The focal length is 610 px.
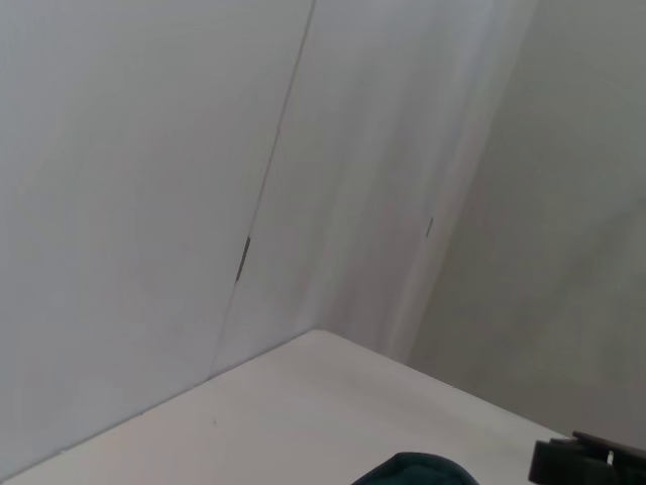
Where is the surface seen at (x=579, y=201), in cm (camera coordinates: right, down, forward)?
(64.7, -10.8, 152.3)

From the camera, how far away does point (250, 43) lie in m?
0.451

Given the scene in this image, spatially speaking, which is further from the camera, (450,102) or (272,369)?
(450,102)

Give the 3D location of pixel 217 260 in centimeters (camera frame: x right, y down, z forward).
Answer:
(-8.4, 1.3, 52.3)

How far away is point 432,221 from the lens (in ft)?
4.198

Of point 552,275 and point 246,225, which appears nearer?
point 246,225

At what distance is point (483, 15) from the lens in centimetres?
103.5

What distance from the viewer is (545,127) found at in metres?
1.537

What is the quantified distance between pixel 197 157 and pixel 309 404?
29.9cm

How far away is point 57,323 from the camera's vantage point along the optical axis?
376 mm

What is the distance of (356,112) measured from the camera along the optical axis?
681 mm

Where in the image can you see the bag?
(419, 471)

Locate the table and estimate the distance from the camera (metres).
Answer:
(303, 404), 0.618 metres

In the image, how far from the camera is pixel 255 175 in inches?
20.82

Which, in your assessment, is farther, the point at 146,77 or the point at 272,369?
the point at 272,369

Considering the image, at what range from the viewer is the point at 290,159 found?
576 mm

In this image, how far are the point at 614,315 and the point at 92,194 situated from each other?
1460mm

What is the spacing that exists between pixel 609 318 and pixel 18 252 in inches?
58.91

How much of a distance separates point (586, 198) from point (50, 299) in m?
1.421
